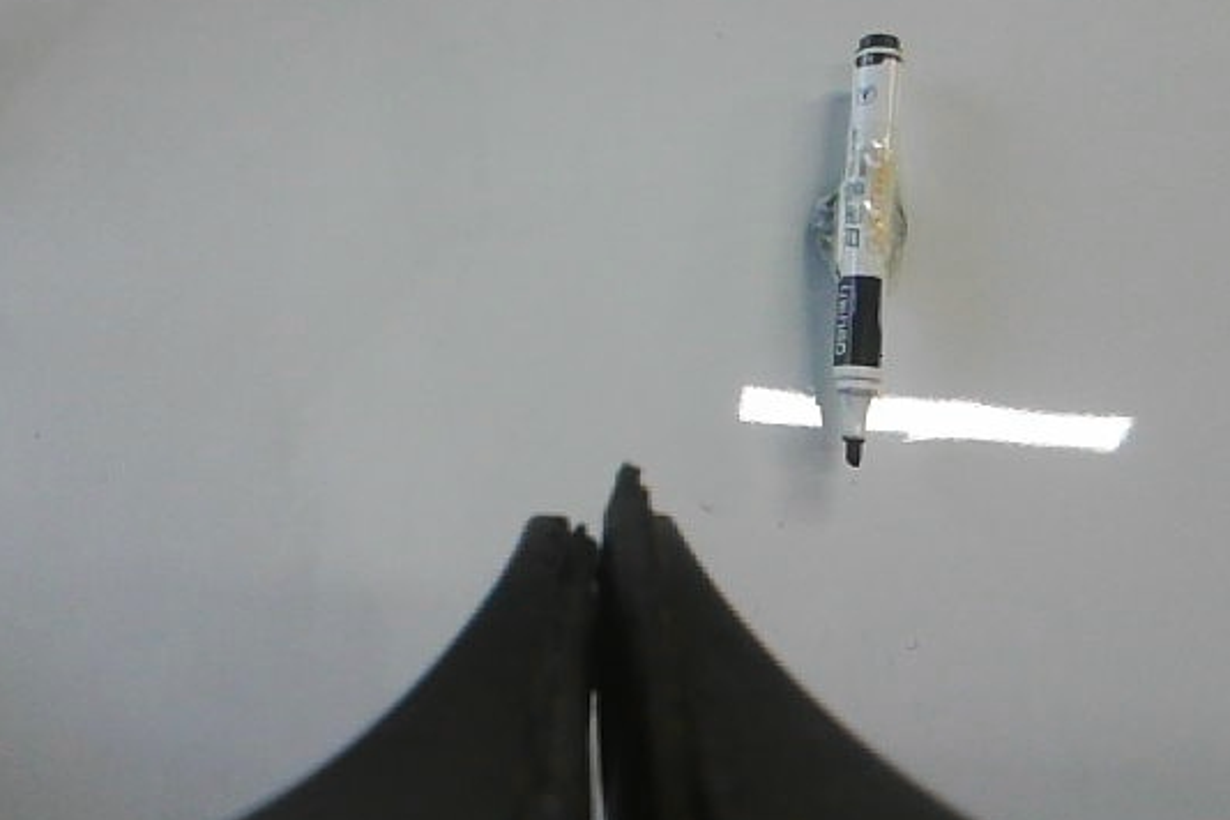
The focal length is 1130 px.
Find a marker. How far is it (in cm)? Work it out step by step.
Location: (867, 187)
Edges: (858, 464), (870, 35)
Apparent size = sqrt((870 - 858)^2 + (464 - 35)^2) = 429 px
True size: about 13.7 cm
Distance from the camera = focal length * true size / apparent size = 1130 * 13.7 / 429 = 36.1 cm
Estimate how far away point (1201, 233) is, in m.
0.37
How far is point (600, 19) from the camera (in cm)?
39.4
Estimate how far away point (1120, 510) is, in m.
0.36
